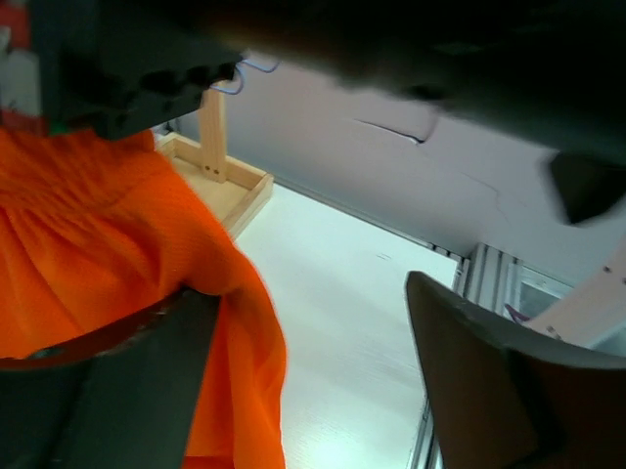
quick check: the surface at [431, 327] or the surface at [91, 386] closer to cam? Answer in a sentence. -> It looks like the surface at [91, 386] is nearer.
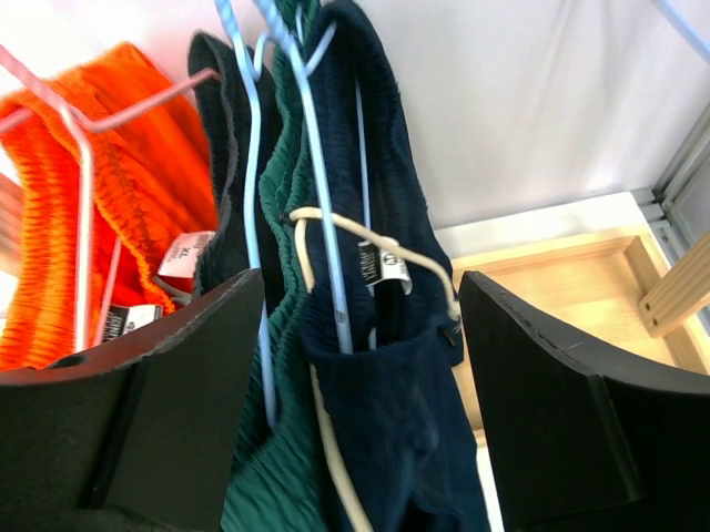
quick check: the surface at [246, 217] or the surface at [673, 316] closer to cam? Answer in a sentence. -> It looks like the surface at [246, 217] is nearer.
